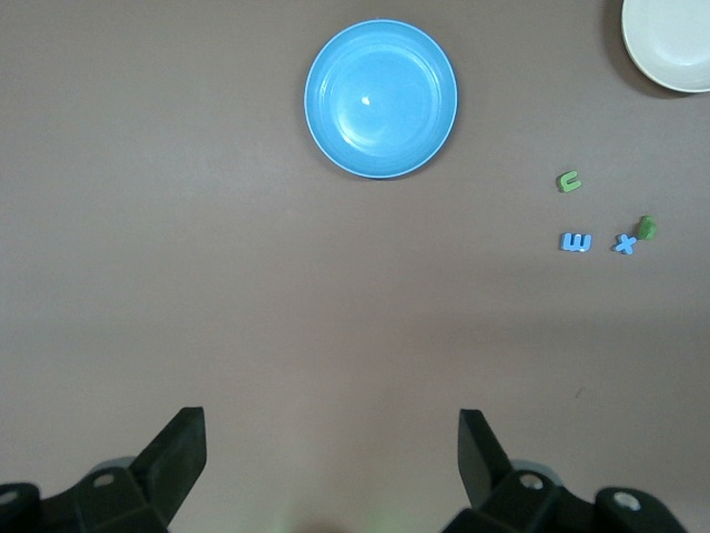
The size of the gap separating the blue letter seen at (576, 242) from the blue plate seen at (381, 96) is 21.1 centimeters.
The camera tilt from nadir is 8°.
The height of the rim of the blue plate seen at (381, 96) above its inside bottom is 1.8 centimeters.
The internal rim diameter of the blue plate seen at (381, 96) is 18.7 centimeters.
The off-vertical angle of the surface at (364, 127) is 89°.
